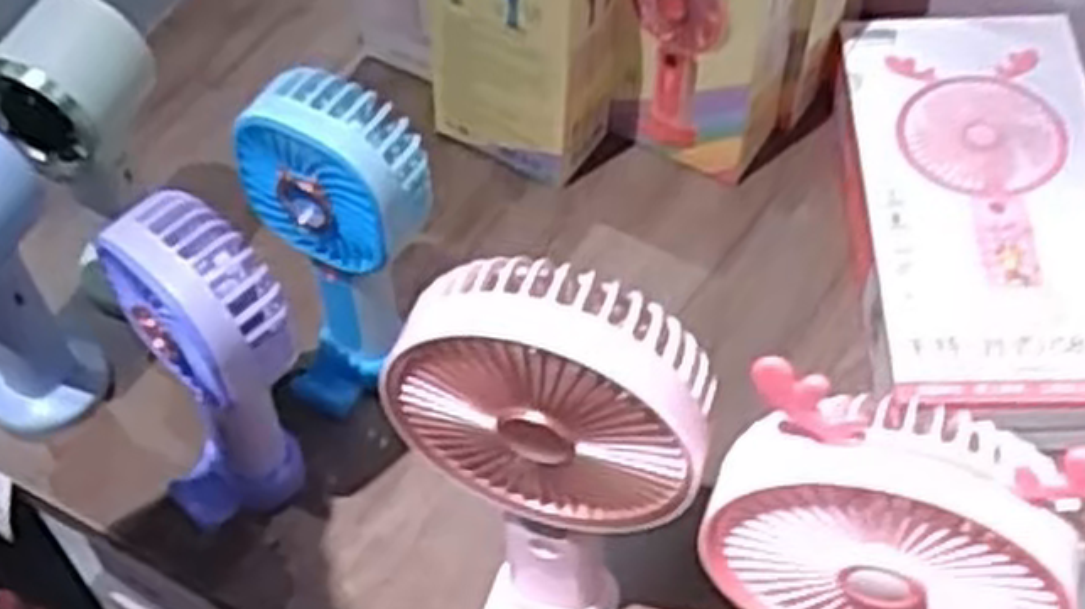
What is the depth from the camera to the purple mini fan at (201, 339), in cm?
55.0
